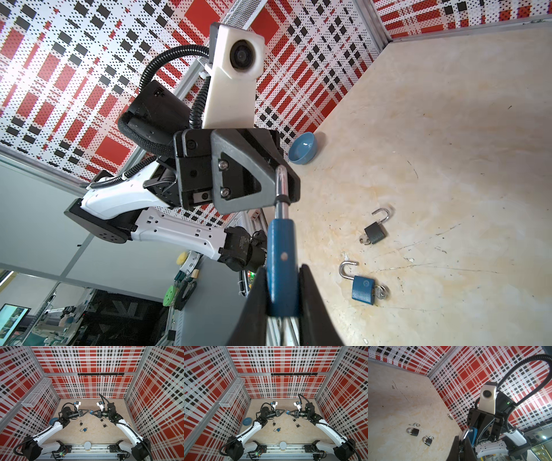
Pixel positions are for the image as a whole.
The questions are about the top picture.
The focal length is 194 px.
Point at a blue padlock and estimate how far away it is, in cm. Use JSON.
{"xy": [282, 263], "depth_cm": 7.7}
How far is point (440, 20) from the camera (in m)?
0.538
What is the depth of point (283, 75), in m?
0.682
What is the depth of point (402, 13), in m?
0.601
